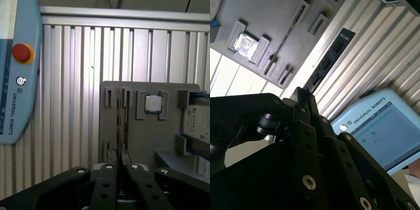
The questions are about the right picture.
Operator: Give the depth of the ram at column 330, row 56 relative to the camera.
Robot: Looks like 146 mm.
